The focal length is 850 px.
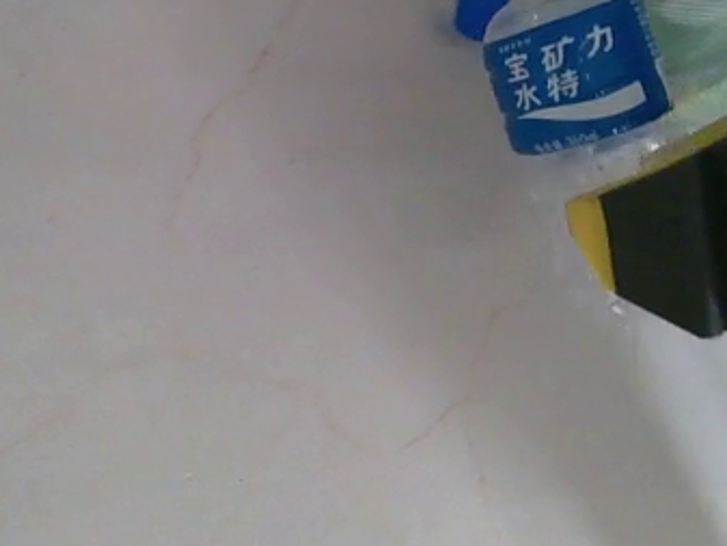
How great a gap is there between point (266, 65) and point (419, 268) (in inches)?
4.53

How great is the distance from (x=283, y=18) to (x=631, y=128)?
168mm

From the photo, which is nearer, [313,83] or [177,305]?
[177,305]

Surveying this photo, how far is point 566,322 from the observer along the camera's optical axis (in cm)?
44.1

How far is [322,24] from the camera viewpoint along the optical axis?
390mm

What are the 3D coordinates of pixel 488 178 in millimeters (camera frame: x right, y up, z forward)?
(64, 49, 431)

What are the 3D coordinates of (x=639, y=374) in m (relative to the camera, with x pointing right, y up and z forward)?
(0.149, -0.054, 0.466)

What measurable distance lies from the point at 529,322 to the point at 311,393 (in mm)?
132

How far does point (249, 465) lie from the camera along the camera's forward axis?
0.326 metres

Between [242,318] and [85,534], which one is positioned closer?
[85,534]

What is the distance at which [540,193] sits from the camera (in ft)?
1.482

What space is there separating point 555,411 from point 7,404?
0.255 m

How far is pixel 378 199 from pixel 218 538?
0.159m

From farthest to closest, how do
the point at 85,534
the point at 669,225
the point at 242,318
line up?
the point at 242,318 > the point at 85,534 > the point at 669,225

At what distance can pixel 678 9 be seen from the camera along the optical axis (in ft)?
1.405

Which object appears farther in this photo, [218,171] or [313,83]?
[313,83]

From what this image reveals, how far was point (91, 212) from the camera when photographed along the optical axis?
1.014 feet

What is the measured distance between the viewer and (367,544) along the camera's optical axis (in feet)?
1.143

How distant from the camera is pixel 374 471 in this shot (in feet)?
1.170

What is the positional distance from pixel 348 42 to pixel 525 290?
0.151m

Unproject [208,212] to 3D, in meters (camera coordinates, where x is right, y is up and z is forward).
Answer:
(-0.062, 0.024, 0.336)

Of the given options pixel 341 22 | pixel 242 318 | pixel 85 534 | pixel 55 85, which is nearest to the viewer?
pixel 85 534

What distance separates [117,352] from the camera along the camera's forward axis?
305 millimetres
